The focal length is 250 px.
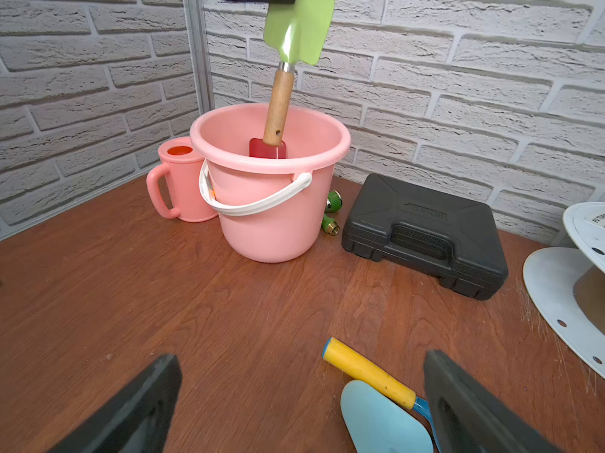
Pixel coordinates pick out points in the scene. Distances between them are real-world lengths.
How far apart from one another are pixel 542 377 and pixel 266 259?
0.383 m

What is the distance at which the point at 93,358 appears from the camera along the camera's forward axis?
0.974 ft

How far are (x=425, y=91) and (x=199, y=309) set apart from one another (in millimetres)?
558

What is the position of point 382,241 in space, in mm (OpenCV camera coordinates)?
(128, 21, 405)

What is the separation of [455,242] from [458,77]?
0.313m

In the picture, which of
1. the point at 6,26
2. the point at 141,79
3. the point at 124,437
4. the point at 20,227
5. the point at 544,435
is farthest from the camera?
the point at 141,79

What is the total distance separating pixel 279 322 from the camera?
34.2cm

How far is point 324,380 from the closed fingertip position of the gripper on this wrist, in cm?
22.8

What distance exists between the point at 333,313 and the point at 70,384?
30.7cm

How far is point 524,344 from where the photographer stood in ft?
1.112

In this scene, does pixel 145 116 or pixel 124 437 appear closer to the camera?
pixel 124 437

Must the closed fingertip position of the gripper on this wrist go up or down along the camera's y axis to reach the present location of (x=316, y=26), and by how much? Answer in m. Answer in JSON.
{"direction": "up", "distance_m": 0.267}

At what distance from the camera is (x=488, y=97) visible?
1.571ft

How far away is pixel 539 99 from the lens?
0.454 m

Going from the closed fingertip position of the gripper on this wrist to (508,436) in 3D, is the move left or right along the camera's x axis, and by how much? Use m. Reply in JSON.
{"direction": "right", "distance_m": 0.046}

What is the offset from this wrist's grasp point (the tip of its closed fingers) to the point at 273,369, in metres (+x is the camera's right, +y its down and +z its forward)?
(-0.034, 0.106, 0.202)

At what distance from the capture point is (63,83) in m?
0.484

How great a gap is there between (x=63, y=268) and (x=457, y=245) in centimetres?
60.1

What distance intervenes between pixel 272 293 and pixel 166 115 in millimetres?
582

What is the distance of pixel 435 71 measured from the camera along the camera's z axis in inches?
19.33

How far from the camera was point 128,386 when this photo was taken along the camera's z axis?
77 millimetres

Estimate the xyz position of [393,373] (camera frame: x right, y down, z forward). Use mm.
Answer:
(107, 162, 301)

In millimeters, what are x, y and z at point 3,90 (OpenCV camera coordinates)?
(-499, -213, 425)

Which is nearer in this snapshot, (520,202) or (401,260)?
(401,260)

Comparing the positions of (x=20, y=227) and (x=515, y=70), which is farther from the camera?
(x=20, y=227)

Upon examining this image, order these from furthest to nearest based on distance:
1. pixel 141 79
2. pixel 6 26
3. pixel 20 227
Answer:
pixel 141 79 → pixel 20 227 → pixel 6 26

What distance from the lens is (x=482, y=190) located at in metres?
0.562
